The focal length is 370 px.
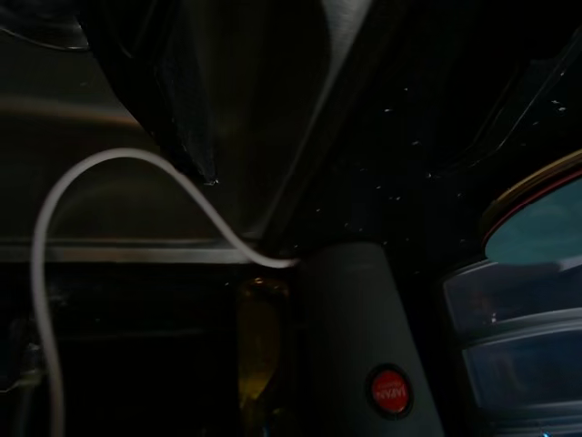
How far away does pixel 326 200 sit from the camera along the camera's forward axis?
12.31 inches

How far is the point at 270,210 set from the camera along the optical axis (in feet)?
1.137

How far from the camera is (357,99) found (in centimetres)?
23.8

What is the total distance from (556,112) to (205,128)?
233 mm

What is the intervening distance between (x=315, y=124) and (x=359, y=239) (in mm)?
133

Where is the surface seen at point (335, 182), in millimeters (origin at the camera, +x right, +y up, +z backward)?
(35, 25, -296)

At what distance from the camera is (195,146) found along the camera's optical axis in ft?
0.307

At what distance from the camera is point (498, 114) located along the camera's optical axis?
3.02 inches

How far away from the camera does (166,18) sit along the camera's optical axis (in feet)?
0.217

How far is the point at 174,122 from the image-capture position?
0.080m

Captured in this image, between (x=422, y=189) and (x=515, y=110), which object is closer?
(x=515, y=110)

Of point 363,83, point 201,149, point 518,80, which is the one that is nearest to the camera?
point 518,80

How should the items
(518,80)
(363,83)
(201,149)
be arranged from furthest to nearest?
(363,83) → (201,149) → (518,80)

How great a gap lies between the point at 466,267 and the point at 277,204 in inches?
7.85

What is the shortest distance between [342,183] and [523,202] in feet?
0.432

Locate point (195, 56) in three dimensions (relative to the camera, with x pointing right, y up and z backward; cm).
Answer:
(-2.2, 3.6, -8.6)

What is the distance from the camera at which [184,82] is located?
0.266 feet

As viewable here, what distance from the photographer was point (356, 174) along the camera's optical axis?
0.287 metres

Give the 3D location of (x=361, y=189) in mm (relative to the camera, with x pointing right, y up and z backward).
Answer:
(57, 20, -300)

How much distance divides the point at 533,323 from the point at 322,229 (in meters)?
0.199

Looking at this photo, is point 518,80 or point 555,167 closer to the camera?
point 518,80

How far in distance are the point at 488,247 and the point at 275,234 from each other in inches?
7.41

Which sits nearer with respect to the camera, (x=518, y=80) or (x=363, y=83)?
(x=518, y=80)
